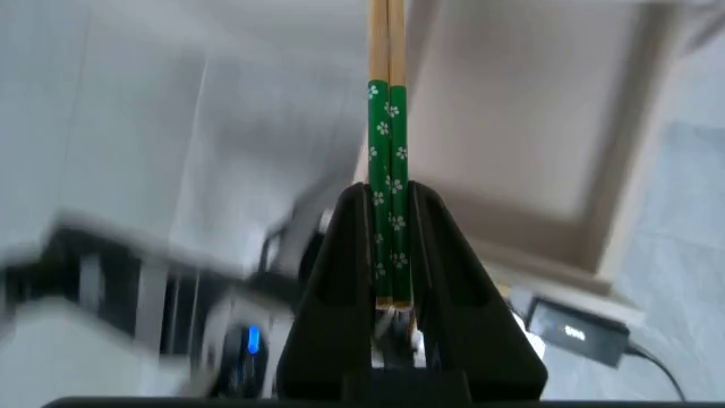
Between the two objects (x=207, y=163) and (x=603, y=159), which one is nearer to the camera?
(x=603, y=159)

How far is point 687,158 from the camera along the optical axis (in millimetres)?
784

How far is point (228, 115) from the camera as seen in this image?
4.164 feet

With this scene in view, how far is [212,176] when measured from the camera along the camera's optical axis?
4.297 feet

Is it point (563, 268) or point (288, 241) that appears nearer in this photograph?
point (563, 268)

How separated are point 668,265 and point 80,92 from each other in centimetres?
148.5

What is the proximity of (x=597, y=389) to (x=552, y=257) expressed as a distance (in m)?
0.544

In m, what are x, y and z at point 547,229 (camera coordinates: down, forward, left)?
(0.039, 0.580, -0.294)

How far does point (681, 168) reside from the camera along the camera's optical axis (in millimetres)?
787

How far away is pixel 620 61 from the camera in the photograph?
0.539 meters

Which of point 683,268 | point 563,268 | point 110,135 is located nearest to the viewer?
point 563,268

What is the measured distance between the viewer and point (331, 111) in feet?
3.656

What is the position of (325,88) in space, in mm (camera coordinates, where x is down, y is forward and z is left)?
(-351, 1117, 107)

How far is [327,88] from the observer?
1113 millimetres

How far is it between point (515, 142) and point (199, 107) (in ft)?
3.616

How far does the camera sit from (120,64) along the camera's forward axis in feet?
3.350

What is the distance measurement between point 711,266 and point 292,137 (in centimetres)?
108.8

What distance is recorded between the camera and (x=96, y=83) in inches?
39.11

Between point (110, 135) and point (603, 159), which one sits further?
point (110, 135)

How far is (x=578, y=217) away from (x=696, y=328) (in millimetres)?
504

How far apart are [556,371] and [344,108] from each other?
0.898 metres

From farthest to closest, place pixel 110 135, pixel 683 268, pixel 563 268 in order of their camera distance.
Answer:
pixel 110 135 → pixel 683 268 → pixel 563 268

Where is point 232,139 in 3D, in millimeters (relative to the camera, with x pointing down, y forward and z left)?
(-223, 1265, 440)
